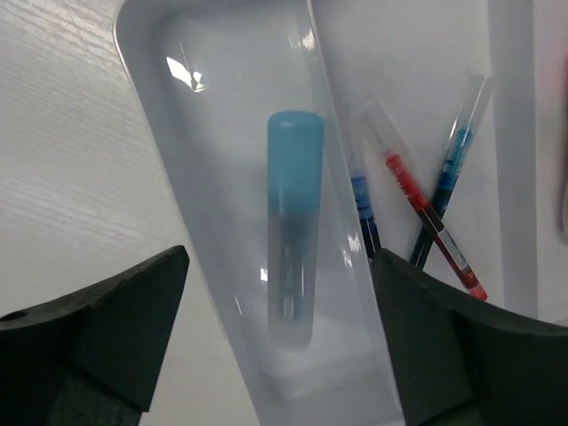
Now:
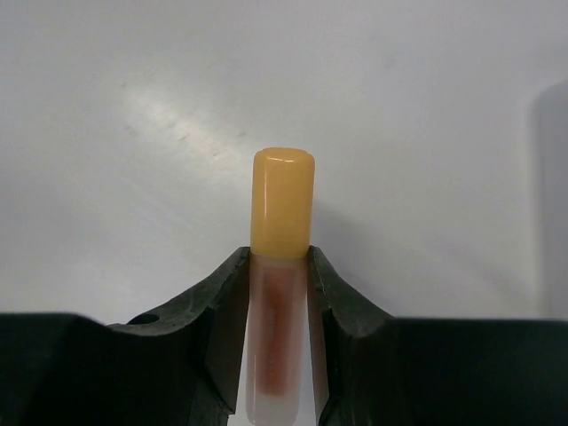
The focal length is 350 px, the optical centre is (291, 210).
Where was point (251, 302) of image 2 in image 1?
moved
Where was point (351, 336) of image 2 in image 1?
on the gripper
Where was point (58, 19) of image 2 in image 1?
out of view
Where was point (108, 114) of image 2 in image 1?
out of view
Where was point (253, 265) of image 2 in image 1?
on the gripper
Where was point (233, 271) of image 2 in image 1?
on the gripper
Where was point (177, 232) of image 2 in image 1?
out of view
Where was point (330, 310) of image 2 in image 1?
on the gripper
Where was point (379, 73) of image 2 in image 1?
out of view
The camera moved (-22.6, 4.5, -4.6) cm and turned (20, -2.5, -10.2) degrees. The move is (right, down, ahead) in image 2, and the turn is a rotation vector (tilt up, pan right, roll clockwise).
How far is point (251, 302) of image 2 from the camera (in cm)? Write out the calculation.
Same point in image 1: it moved, so can't triangulate
Depth: about 14.3 cm
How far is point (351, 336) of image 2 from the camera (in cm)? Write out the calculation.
Same point in image 1: it moves with the camera, so can't triangulate
Depth: about 4.0 cm
